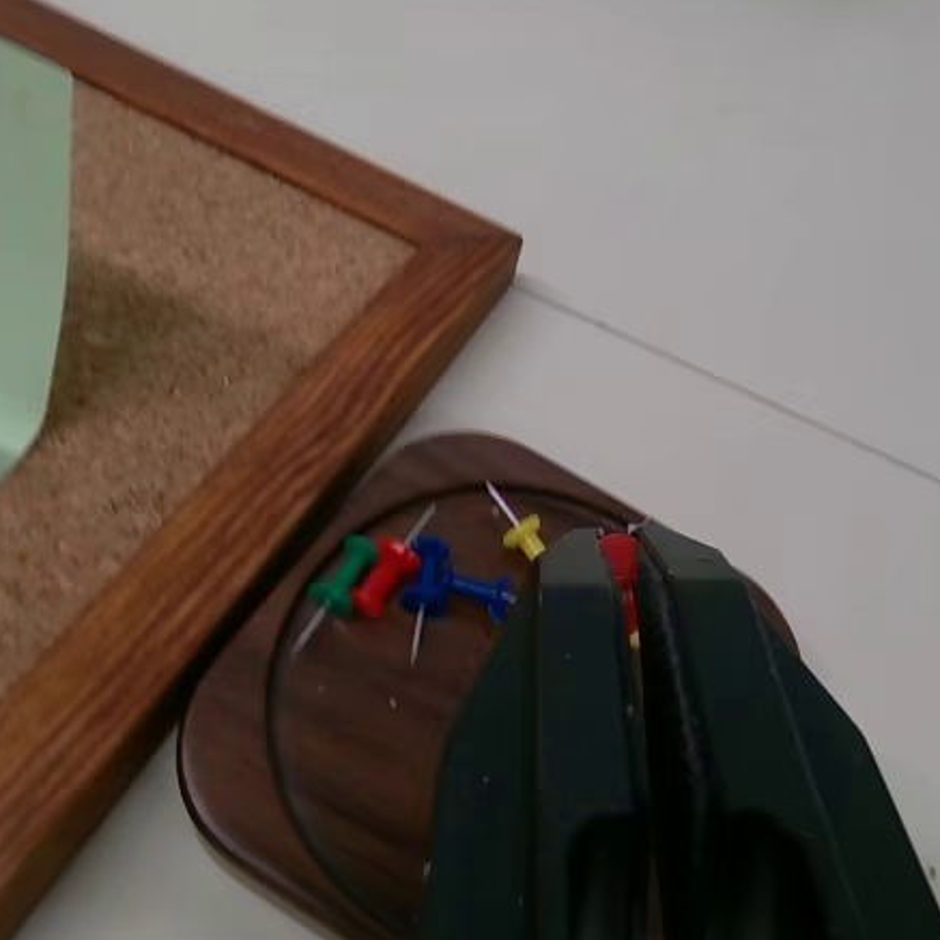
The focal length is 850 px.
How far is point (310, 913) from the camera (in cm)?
11.6
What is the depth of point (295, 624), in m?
0.14
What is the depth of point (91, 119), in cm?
19.5
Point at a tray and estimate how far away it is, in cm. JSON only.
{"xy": [287, 771], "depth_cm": 12.5}
